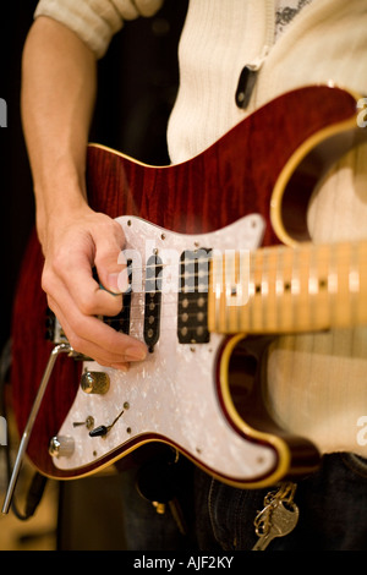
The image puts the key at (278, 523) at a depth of 621 millimeters.
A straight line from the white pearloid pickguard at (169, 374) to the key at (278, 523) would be 146 millimeters long.
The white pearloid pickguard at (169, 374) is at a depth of 608 millimeters.
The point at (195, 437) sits 579 millimeters from the camera.
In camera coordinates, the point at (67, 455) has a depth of 708 millimeters.
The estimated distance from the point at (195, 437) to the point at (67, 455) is 177 millimeters.
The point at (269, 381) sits 592 millimeters from the camera.
